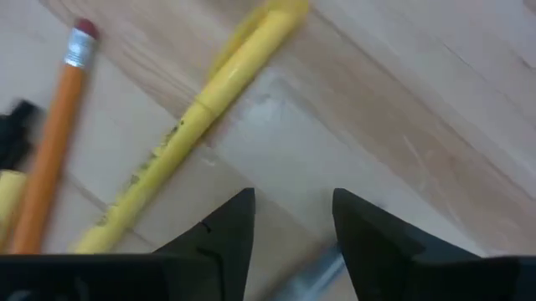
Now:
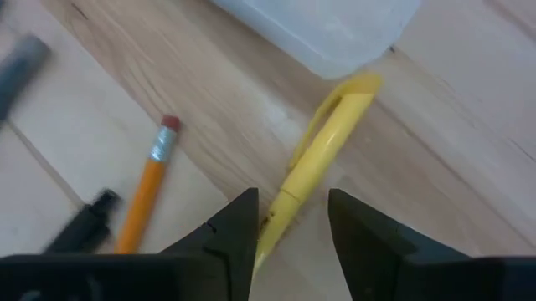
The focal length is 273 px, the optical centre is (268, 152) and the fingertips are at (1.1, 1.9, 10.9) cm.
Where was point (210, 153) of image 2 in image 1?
[136, 59]
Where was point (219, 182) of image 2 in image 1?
[149, 89]
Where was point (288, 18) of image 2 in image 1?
out of view
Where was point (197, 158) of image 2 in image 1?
[121, 64]
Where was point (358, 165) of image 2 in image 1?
[292, 67]
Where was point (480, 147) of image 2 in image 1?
[410, 42]
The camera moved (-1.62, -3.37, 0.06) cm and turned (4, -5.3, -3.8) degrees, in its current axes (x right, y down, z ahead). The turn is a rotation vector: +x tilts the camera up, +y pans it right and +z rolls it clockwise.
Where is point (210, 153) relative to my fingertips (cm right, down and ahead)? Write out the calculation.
Match in image 1: (136, 59)
Lens distortion: small
With the camera's turn undone = (136, 59) rotated by (-4, 5.3, 3.8) degrees = (174, 76)
Parallax in y = 76 - 153 = -77 px
Pixels from centre = 76 - 152 = -76 px
Depth = (focal length · move down - pixels from centre · move ahead) / parallax = (273 · (-3.37) - (-76) · 0.06) / (-77) = (-920.01 - (-4.56)) / (-77) = -915.45 / (-77) = 11.9 cm
Right of the camera = (x - centre x) · depth / focal length = (210 - 268) · 11.9 / 273 = -2.5 cm
Down from the camera = (y - centre y) · depth / focal length = (153 - 152) · 11.9 / 273 = 0.0 cm
From the fingertips = (right, down, depth) - fingertips = (-2.5, 0.0, 11.9) - (1.1, 1.9, 10.9) = (-3.6, -1.9, 1.0) cm
Between the fingers? no
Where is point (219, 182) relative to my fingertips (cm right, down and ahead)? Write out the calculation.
Match in image 1: (149, 89)
Lens distortion: small
With the camera's turn undone = (149, 89) rotated by (-4, 5.3, 3.8) degrees = (183, 104)
Parallax in y = 104 - 182 = -78 px
Pixels from centre = 104 - 152 = -48 px
Depth = (focal length · move down - pixels from centre · move ahead) / parallax = (273 · (-3.37) - (-48) · 0.06) / (-78) = (-920.01 - (-2.88)) / (-78) = -917.13 / (-78) = 11.8 cm
Right of the camera = (x - centre x) · depth / focal length = (219 - 268) · 11.8 / 273 = -2.1 cm
Down from the camera = (y - centre y) · depth / focal length = (182 - 152) · 11.8 / 273 = 1.3 cm
From the fingertips = (right, down, depth) - fingertips = (-2.1, 1.3, 11.8) - (1.1, 1.9, 10.9) = (-3.2, -0.6, 0.9) cm
Between the fingers? maybe
